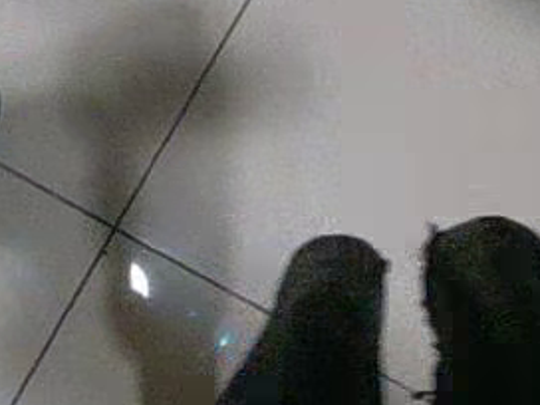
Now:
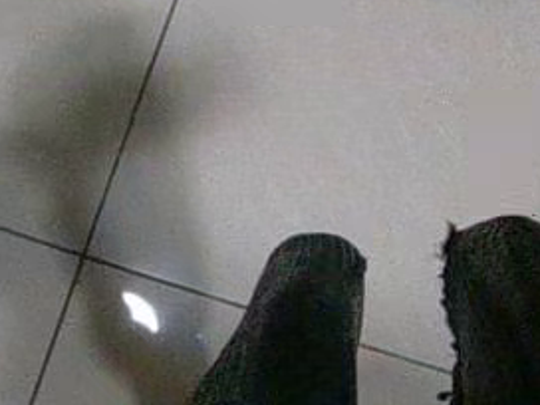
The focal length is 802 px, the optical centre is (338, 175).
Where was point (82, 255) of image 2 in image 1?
[114, 227]
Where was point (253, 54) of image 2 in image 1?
[317, 61]
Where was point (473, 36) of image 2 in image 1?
[536, 84]
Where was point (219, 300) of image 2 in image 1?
[240, 297]
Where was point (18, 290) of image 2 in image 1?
[45, 250]
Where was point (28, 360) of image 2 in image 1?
[42, 320]
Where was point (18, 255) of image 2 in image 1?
[51, 215]
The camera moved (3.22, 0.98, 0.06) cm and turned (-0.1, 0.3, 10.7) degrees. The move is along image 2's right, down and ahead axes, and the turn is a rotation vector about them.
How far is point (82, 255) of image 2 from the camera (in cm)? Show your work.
In image 1: (114, 227)
Lens distortion: small
Corrected for the turn = (114, 227) rotated by (0.1, -0.3, -10.7) degrees = (123, 267)
Disparity in x = 123 − 82 = 41 px
Pixels from centre = 123 − 338 = -215 px
Depth = (focal length × move right − pixels from centre × move ahead) ÷ disparity = (802 × 3.22 − (-215) × 0.06) ÷ 41 = (2582.44 − (-12.9)) ÷ 41 = 2595.34 ÷ 41 = 63.3 cm
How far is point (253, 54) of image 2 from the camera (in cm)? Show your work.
In image 1: (317, 61)
Lens distortion: small
Corrected for the turn = (317, 61) rotated by (0.1, -0.3, -10.7) degrees = (292, 66)
Disparity in x = 292 − 253 = 39 px
Pixels from centre = 292 − 338 = -46 px
Depth = (focal length × move right − pixels from centre × move ahead) ÷ disparity = (802 × 3.22 − (-46) × 0.06) ÷ 39 = (2582.44 − (-2.76)) ÷ 39 = 2585.2 ÷ 39 = 66.3 cm
